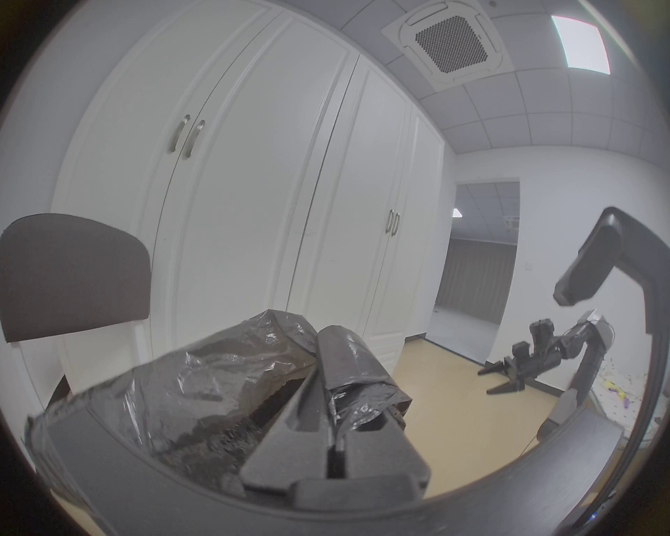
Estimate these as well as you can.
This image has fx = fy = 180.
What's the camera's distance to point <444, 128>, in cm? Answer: It's about 185.6 centimetres away.
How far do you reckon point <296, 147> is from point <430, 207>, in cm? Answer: Somewhere around 81.5 centimetres.
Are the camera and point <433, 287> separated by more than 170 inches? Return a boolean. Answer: False
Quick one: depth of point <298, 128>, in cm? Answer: It's about 47.2 centimetres away.
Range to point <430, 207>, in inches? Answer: The depth is 37.1 inches.
